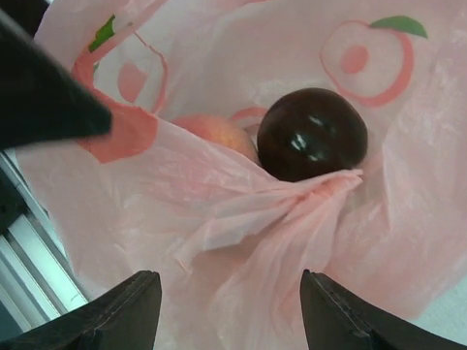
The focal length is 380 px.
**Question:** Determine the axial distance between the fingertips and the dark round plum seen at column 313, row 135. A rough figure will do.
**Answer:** 4 inches

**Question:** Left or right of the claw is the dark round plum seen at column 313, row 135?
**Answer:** Right

